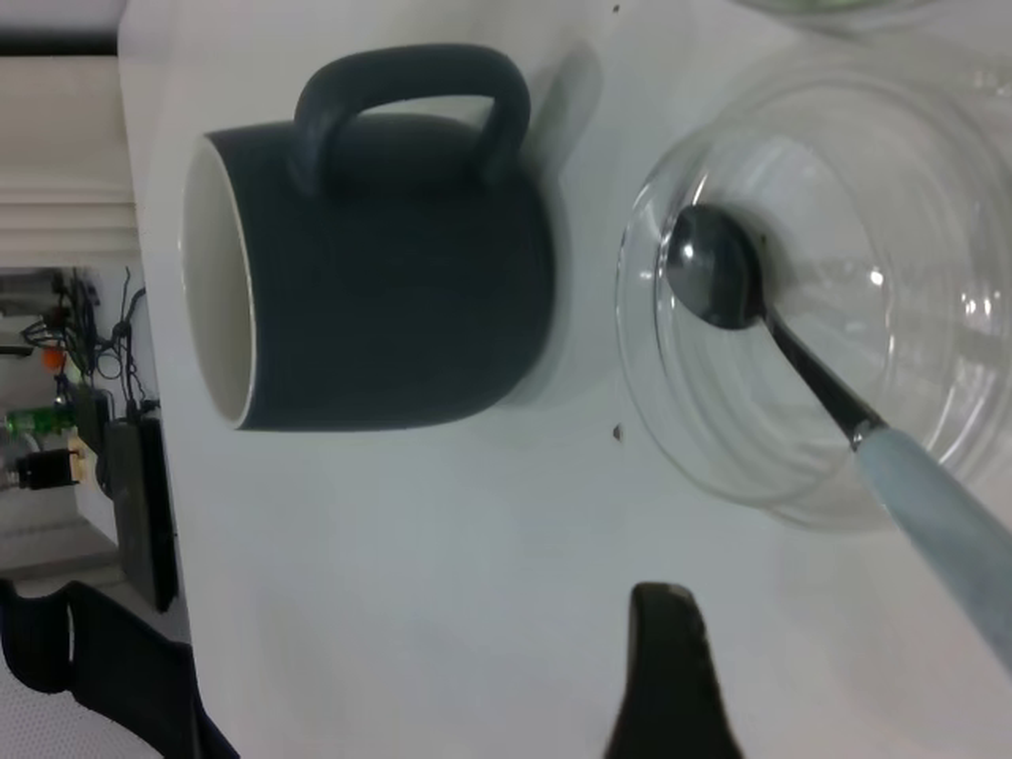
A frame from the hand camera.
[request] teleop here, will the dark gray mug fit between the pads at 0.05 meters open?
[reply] No
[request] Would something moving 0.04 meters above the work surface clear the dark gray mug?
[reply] No
